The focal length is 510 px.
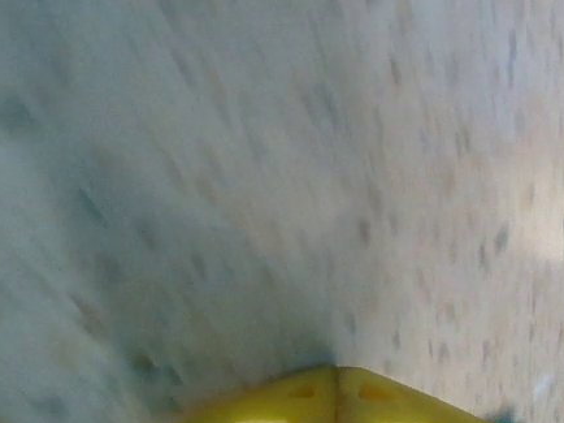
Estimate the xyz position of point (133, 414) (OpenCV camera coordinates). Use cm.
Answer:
(-2.1, 2.9, 7.4)

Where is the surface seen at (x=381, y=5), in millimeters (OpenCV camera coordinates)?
(15, -31, 74)

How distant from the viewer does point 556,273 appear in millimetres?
128

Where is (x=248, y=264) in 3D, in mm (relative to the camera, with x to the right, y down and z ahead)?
(-5, 8, 76)

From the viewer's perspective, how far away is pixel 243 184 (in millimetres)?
72

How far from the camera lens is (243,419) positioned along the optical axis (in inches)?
2.86

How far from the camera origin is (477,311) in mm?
113

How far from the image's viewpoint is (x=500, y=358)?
12.5cm

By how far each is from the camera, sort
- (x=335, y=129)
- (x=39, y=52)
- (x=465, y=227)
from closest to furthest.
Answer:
(x=39, y=52), (x=335, y=129), (x=465, y=227)

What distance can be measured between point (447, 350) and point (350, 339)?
32mm

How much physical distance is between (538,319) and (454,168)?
0.063 metres

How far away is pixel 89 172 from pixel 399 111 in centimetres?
4.9

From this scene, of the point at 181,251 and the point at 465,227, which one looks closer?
the point at 181,251

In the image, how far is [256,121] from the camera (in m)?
0.070

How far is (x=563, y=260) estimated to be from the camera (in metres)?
0.128

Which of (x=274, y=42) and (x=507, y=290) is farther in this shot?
(x=507, y=290)

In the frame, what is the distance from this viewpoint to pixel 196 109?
65 millimetres

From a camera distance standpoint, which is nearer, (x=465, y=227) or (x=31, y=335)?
(x=31, y=335)

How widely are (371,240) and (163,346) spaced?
0.126ft

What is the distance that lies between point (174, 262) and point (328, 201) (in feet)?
0.084

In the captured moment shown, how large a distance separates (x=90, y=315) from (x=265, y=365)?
0.031m

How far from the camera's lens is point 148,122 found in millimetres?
63

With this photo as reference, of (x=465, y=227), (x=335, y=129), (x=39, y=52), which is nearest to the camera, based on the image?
(x=39, y=52)
